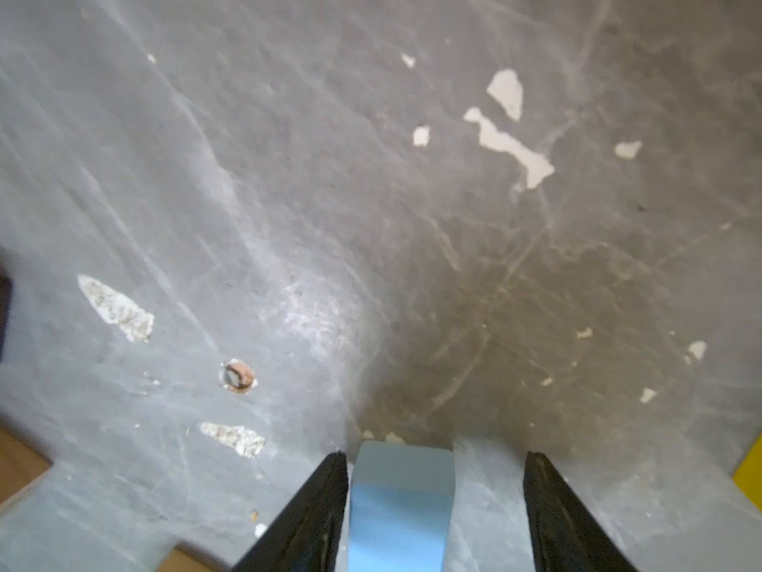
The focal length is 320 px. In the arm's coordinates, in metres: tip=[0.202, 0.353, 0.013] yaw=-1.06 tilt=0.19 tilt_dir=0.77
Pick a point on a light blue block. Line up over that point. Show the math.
Light blue block: pixel (401, 499)
Going straight down, the gripper lands at: (431, 471)
Offset right in the image ~ -0.007 m
Offset up in the image ~ -0.001 m
Image right, in the arm's axes = (cos(yaw), sin(yaw)) = (cos(-1.06), sin(-1.06)) = (0.489, -0.872)
Image up, in the arm's axes = (-sin(yaw), cos(yaw)) = (0.872, 0.489)
Move = offset right * image right + offset up * image up = -0.007 * (0.489, -0.872) + (-0.001) * (0.872, 0.489) = (-0.004, 0.006) m
Goal = tip + move = (0.202, 0.353) + (-0.004, 0.006) = (0.198, 0.359) m
Distance to move = sqrt((-0.004)**2 + 0.006**2) = 0.007 m
Lined up before moving (within 0.02 m)? 0.007 < 0.02, so yes
